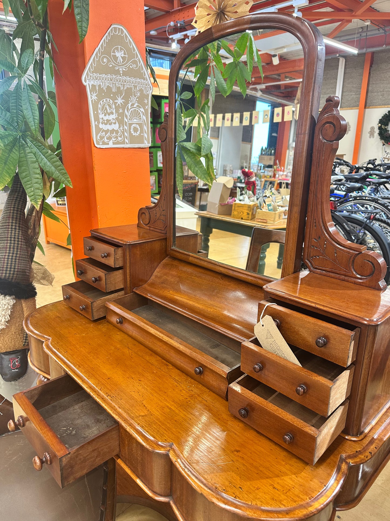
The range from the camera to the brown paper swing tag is 1.12m.
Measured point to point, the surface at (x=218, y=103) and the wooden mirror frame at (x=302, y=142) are 0.45m apart.
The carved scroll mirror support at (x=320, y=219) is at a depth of 1.25m.
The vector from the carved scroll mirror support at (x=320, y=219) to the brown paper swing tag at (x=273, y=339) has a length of 0.36m.
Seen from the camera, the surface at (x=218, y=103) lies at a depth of 1.57m.
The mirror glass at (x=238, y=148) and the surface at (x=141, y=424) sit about 0.90m from each other.
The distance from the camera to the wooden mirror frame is 1.23m.
